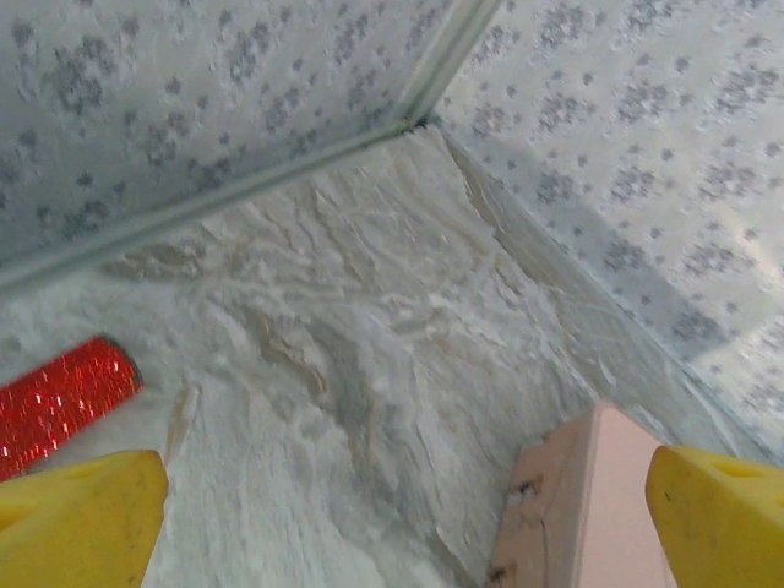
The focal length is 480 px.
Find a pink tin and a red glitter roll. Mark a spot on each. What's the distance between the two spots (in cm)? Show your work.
Pink tin: at (588, 490), depth ≈ 28.5 cm
Red glitter roll: at (61, 398), depth ≈ 23.0 cm
Gap across the image ≈ 28.4 cm
Depth gap = 28.5 - 23.0 = 5.5 cm
Straight-line distance = √(gap across the image² + depth gap²) = √(28.4² + 5.5²) = 28.9 cm
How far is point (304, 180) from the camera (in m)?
0.434
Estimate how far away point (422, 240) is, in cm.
46.6
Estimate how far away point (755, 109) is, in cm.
44.0
